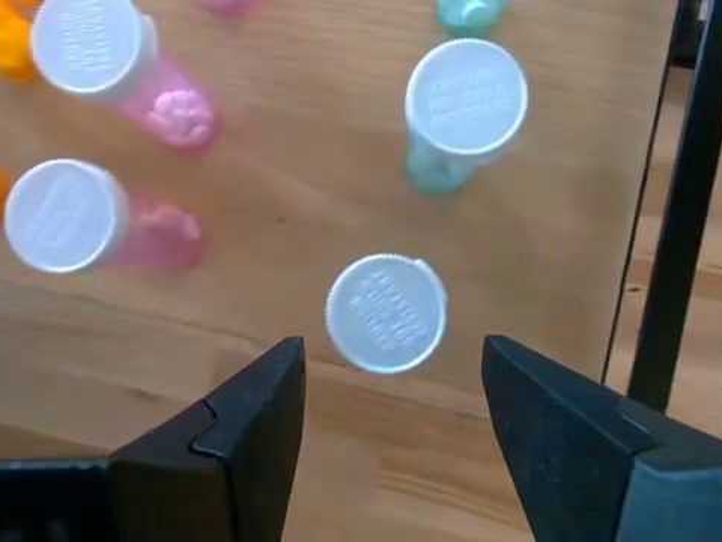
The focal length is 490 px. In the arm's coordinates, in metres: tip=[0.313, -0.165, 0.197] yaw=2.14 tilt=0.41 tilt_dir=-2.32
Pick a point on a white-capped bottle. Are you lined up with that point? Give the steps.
White-capped bottle: at (387, 310)
Spot straight below the gripper: (402, 355)
Error right in the image ≈ -0.003 m
Error up in the image ≈ 0.010 m
Image right, in the arm's axes = (cos(yaw), sin(yaw)) = (cos(2.14), sin(2.14)) = (-0.539, 0.842)
Image up, in the arm's axes = (-sin(yaw), cos(yaw)) = (-0.842, -0.539)
Move = error right × image right + error up × image up = -0.003 × (-0.539, 0.842) + 0.010 × (-0.842, -0.539) = (-0.007, -0.008) m
Goal = tip + move = (0.313, -0.165) + (-0.007, -0.008) = (0.306, -0.173) m
Distance to move = √((-0.007)² + (-0.008)²) = 0.011 m
Lined up (within 0.02 m)? 0.011 < 0.02, so yes
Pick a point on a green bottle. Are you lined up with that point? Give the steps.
Green bottle: at (465, 106)
Spot straight below the gripper: (402, 355)
Error right in the image ≈ 0.013 m
Error up in the image ≈ 0.054 m
Image right, in the arm's axes = (cos(yaw), sin(yaw)) = (cos(2.14), sin(2.14)) = (-0.539, 0.842)
Image up, in the arm's axes = (-sin(yaw), cos(yaw)) = (-0.842, -0.539)
Move = error right × image right + error up × image up = 0.013 × (-0.539, 0.842) + 0.054 × (-0.842, -0.539) = (-0.052, -0.018) m
Goal = tip + move = (0.313, -0.165) + (-0.052, -0.018) = (0.261, -0.183) m
Distance to move = √((-0.052)² + (-0.018)²) = 0.055 m
Lined up (within 0.02 m)? 0.055 ≥ 0.02, so no
